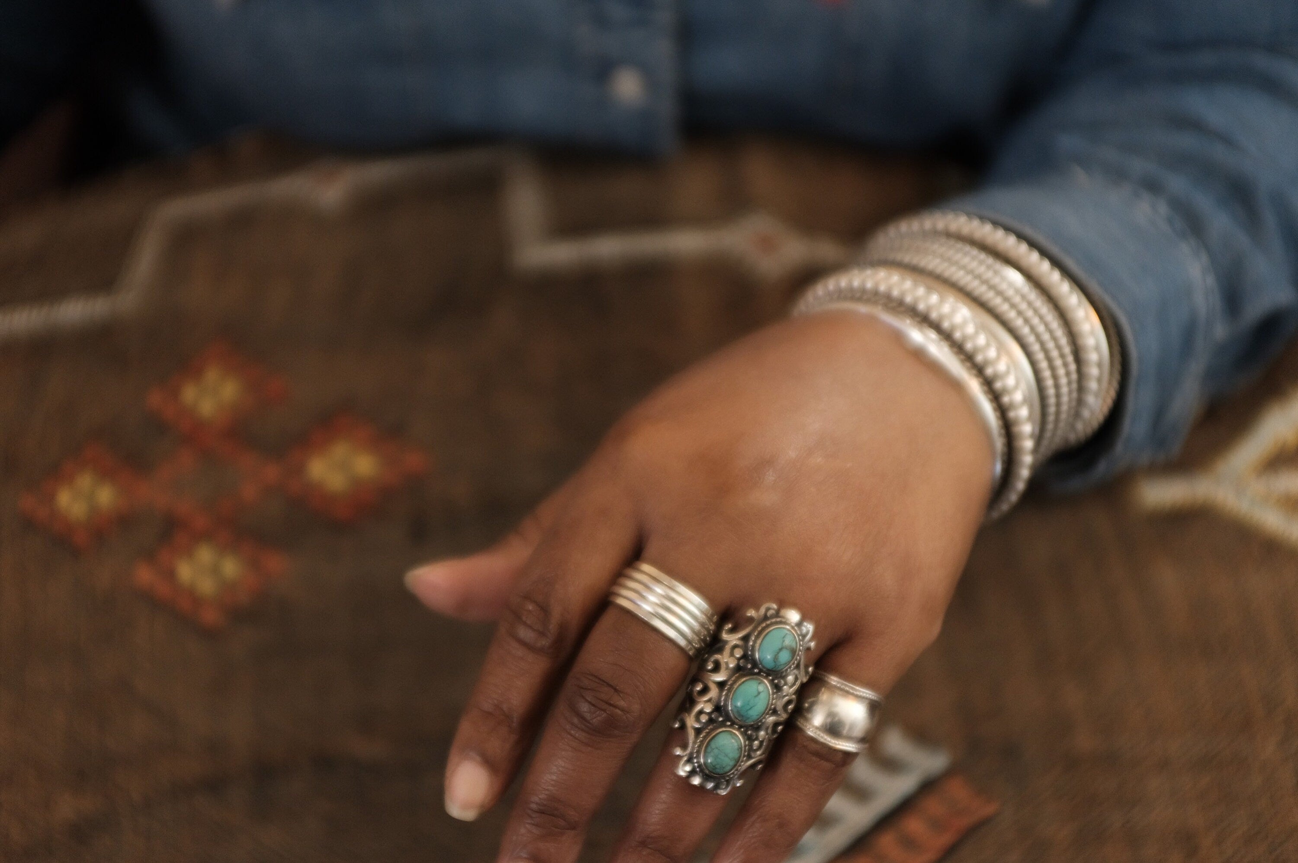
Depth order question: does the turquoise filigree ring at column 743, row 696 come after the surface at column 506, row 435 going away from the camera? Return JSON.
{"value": false}
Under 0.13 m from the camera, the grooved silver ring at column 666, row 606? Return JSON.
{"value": false}
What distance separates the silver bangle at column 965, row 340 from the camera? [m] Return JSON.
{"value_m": 0.262}
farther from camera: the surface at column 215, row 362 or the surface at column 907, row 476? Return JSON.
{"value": "surface at column 215, row 362"}
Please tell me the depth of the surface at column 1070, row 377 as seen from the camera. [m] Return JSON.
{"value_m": 0.273}
